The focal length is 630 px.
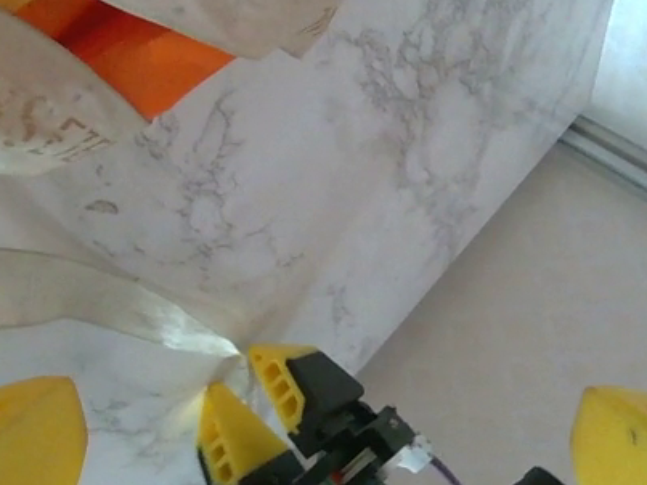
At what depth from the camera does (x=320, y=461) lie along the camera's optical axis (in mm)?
326

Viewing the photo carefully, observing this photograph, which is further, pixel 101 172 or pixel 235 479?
pixel 235 479

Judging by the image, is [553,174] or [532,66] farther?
[553,174]

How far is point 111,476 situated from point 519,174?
45.2 cm

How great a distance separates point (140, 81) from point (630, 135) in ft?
2.13

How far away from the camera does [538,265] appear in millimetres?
653

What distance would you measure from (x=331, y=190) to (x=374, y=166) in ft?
0.12

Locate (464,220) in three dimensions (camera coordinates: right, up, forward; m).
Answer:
(0.128, 0.020, 0.568)

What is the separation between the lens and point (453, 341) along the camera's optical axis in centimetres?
64.3

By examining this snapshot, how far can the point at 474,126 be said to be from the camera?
44.6 centimetres

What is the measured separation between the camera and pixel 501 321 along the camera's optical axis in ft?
2.10

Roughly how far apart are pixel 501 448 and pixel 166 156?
48.6 centimetres

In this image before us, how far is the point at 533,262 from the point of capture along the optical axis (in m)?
0.66

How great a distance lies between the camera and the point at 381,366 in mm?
649

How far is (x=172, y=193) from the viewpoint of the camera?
24.7 centimetres

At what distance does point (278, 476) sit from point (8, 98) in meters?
0.30

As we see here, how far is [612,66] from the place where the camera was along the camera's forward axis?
580 mm

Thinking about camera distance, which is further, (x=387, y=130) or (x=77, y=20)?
(x=387, y=130)

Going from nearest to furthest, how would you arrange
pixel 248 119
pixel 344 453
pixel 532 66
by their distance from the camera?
pixel 248 119
pixel 344 453
pixel 532 66

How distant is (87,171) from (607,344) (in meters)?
0.55

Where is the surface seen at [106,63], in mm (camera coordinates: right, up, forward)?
(-35, 29, 101)

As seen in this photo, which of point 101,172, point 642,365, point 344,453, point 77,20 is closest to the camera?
point 77,20

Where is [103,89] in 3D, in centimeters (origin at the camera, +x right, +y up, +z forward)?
(-3.6, 2.5, 10.1)
